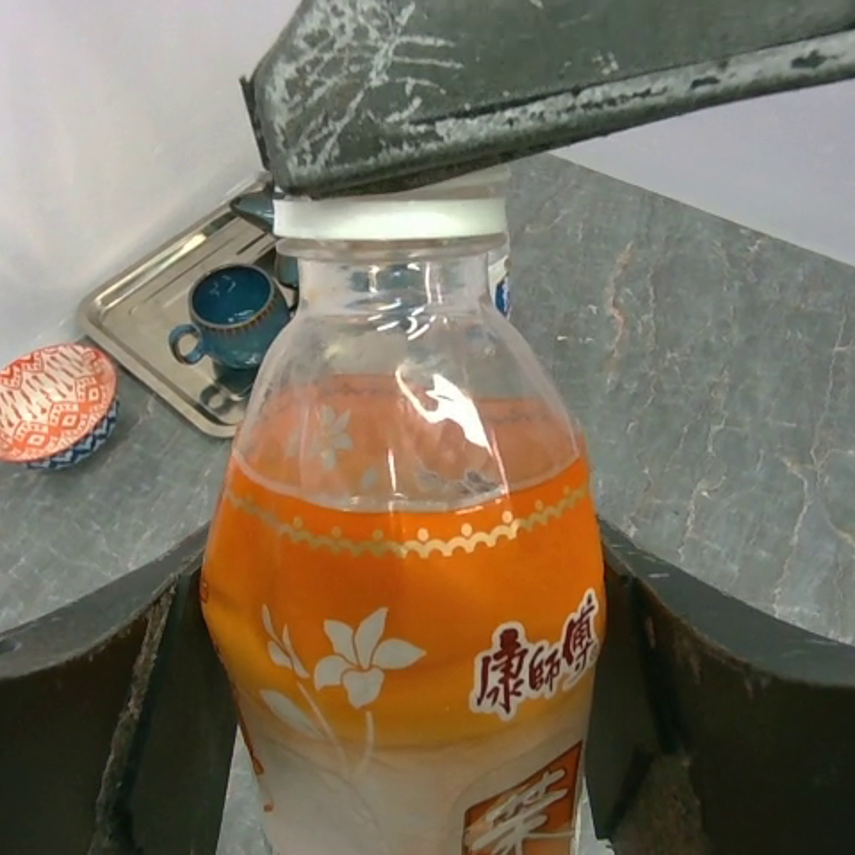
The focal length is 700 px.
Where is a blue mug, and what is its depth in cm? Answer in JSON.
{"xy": [239, 312], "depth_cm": 63.6}
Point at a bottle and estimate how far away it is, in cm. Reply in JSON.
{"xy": [405, 595], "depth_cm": 7.9}
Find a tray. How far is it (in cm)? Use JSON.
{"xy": [129, 316], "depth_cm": 68.1}
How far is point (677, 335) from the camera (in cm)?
61.6
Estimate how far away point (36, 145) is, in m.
0.590
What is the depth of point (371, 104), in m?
0.074
